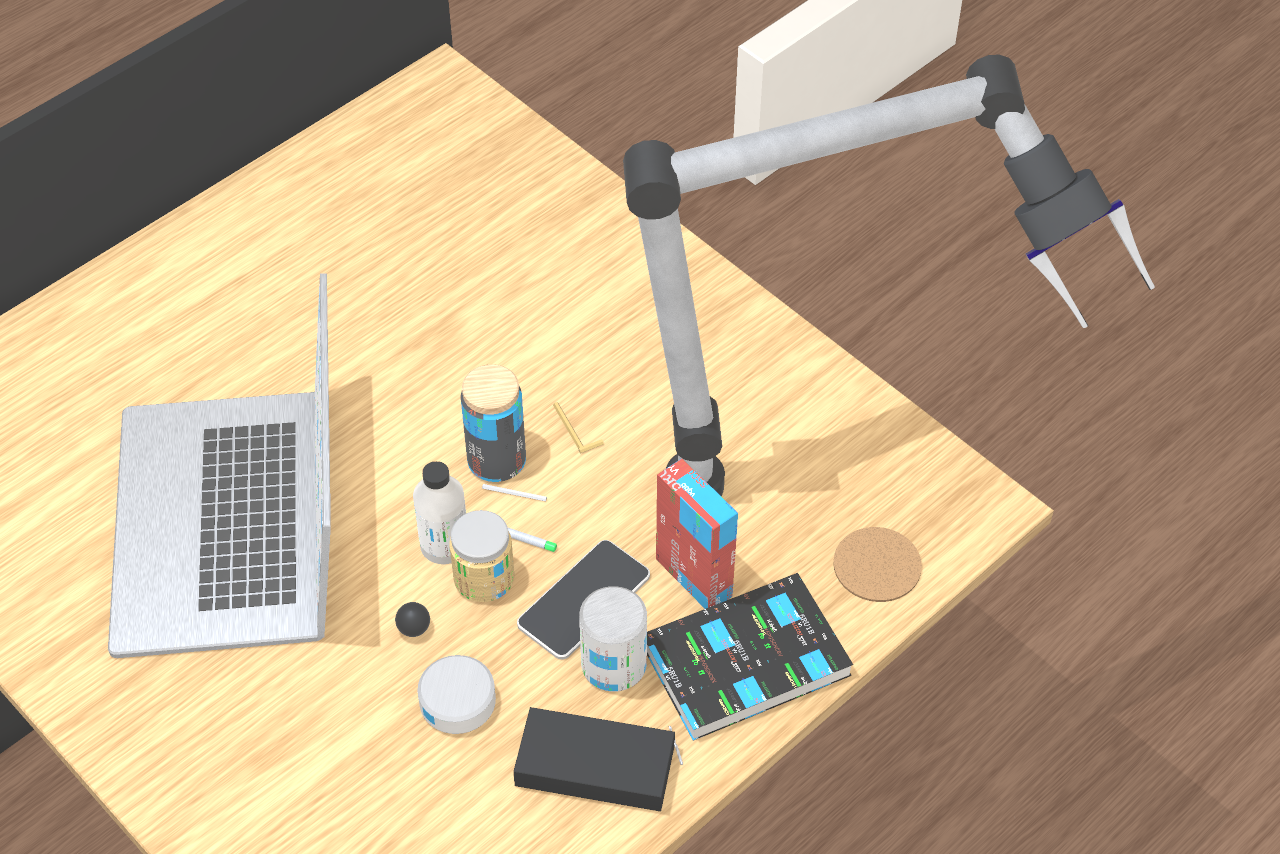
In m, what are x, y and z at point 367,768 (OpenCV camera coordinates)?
(-0.298, 0.374, 2.299)

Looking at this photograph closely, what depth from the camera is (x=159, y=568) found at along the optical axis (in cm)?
244.3

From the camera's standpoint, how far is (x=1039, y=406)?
12.118 feet

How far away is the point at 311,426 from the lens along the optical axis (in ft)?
8.431

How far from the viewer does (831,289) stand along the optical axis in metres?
3.858

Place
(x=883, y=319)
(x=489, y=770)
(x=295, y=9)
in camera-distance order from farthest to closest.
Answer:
(x=883, y=319)
(x=295, y=9)
(x=489, y=770)

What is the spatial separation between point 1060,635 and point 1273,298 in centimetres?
86.7

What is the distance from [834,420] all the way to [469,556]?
51.5cm

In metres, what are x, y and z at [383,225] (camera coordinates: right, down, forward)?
(-0.341, -0.267, 2.789)

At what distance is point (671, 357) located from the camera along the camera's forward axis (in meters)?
2.304

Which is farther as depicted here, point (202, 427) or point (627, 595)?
point (202, 427)

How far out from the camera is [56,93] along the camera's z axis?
13.670 ft

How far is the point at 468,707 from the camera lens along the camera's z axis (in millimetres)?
2305

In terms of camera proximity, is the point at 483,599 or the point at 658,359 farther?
the point at 658,359

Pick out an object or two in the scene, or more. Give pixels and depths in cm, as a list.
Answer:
- box (594, 759): 226.8 cm
- jar (493, 423): 243.5 cm

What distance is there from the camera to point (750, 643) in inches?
93.23

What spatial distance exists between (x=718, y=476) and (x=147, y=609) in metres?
0.681

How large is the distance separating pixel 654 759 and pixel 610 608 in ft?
0.557
